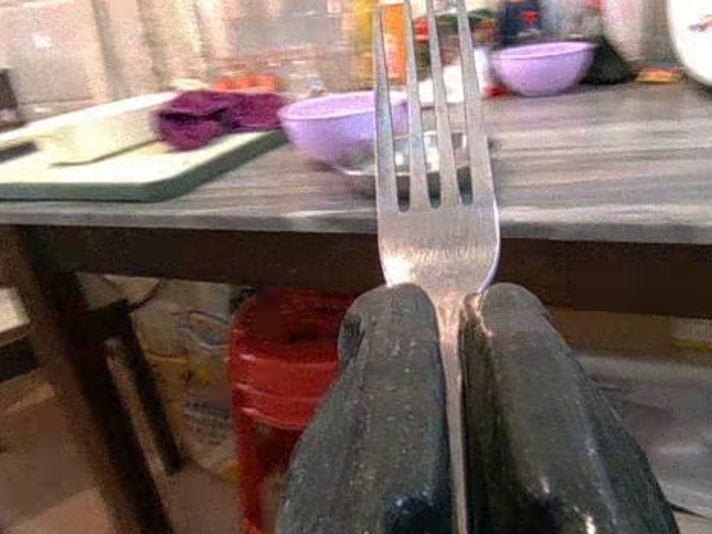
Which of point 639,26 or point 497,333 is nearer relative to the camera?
point 497,333

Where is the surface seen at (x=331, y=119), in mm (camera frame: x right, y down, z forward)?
(-24, -146, 618)

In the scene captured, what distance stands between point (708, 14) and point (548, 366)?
833 mm

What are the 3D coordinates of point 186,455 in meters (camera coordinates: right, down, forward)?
(-0.346, 0.387, 1.271)

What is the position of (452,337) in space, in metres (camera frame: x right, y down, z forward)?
(0.017, 0.012, 0.105)

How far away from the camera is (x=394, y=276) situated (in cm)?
11.5

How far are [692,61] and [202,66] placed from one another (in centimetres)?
85.6

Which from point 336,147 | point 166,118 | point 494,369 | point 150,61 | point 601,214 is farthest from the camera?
point 150,61

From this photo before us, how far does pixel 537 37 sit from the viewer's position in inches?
37.22

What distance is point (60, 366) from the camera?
0.88 m

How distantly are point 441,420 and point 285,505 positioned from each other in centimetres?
1.8

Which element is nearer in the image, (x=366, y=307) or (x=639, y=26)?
(x=366, y=307)

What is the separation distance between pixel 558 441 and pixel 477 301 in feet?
0.11

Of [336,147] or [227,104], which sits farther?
[227,104]

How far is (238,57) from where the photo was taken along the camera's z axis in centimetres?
107.7

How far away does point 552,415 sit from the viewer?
0.06 m

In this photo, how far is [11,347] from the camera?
3.326 ft

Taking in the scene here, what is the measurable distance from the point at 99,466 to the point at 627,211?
847 mm

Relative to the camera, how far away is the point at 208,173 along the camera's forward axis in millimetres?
707

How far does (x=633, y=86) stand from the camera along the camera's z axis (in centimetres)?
87.9

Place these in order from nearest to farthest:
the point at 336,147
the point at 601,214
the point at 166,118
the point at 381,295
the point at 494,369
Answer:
the point at 494,369 < the point at 381,295 < the point at 601,214 < the point at 336,147 < the point at 166,118

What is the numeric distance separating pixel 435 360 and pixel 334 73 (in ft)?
3.33

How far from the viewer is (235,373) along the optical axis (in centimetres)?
87.7
